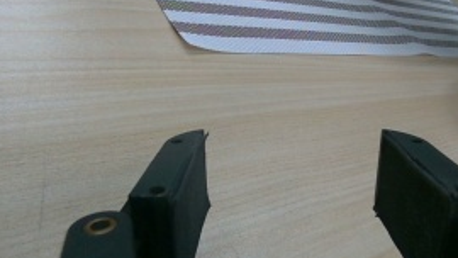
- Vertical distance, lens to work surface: 12 cm
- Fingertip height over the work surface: 4 cm
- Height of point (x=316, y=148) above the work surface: 0 cm
